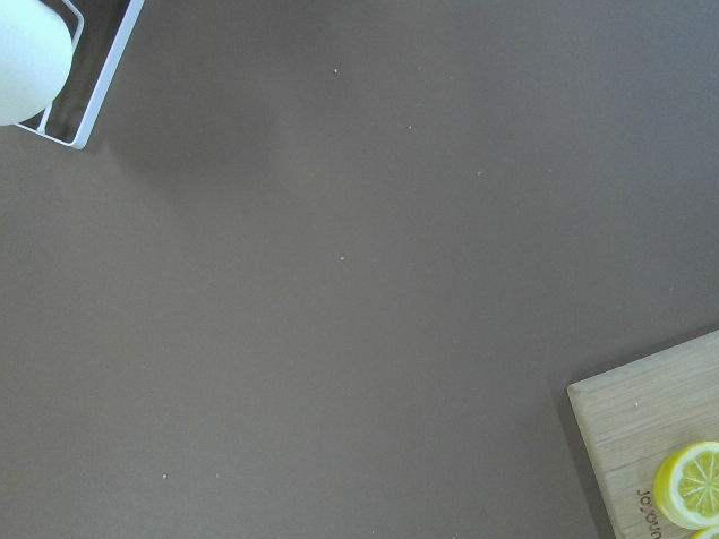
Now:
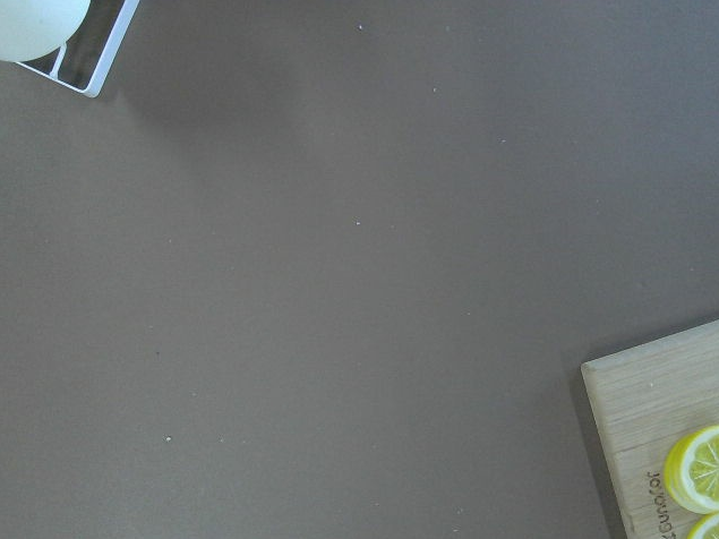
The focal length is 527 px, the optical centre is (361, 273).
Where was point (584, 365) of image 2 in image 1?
[570, 387]
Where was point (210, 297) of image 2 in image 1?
[200, 336]
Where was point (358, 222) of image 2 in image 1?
[341, 257]
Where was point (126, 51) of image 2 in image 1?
[110, 103]
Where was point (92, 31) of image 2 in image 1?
[77, 85]
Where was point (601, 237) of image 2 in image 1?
[580, 261]
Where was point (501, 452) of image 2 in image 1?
[492, 476]
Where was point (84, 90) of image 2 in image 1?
[71, 143]
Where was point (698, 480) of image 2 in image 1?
[687, 497]
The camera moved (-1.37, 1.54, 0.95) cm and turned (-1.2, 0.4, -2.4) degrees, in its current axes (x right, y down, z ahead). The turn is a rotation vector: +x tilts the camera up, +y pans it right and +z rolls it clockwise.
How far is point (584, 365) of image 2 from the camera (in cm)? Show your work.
Same point in image 1: (570, 387)
Lens distortion: small
Corrected for the turn = (570, 387) rotated by (1.2, -0.4, 2.4) degrees = (560, 384)
Shift in x = 560 - 584 = -24 px
Pixels from centre = 560 - 361 = 199 px
Depth = (focal length * move right - pixels from centre * move ahead) / shift = (527 * (-1.37) - 199 * 0.95) / (-24) = (-721.99 - 189.05) / (-24) = -911.04 / (-24) = 38.0 cm
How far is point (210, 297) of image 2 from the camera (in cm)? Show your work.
Same point in image 1: (200, 336)
Lens distortion: small
Corrected for the turn = (200, 336) rotated by (1.2, -0.4, 2.4) degrees = (194, 318)
Shift in y = 318 - 297 = 21 px
Pixels from centre = 318 - 273 = 45 px
Depth = (focal length * move down - pixels from centre * move ahead) / shift = (527 * 1.54 - 45 * 0.95) / 21 = (811.58 - 42.75) / 21 = 768.83 / 21 = 36.6 cm
